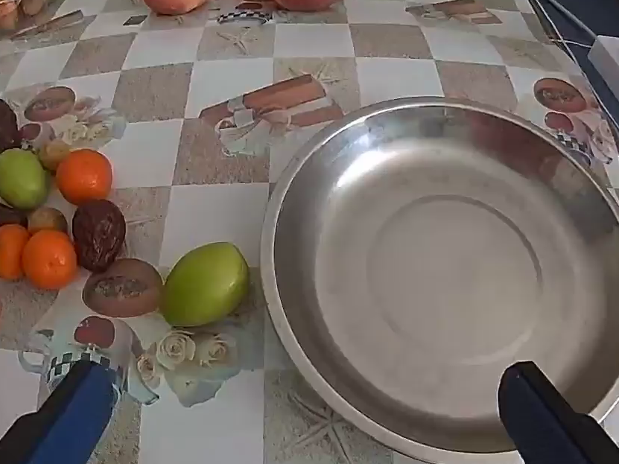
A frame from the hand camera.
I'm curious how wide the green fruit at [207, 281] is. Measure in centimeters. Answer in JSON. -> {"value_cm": 4.9}
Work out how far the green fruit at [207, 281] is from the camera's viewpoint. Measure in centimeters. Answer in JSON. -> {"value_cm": 23.0}
